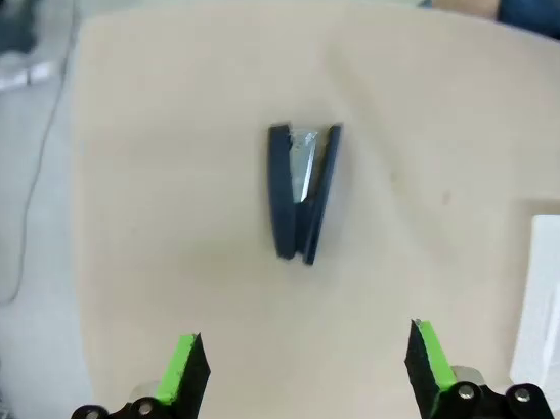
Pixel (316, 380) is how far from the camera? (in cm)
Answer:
~34.8 cm
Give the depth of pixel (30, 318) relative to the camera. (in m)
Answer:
~1.245 m
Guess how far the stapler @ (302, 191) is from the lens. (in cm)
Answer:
~31.2 cm
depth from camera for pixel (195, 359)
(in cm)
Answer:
~12.1 cm
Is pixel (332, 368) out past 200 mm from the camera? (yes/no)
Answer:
yes
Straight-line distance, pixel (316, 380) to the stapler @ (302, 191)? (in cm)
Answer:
~19.4 cm
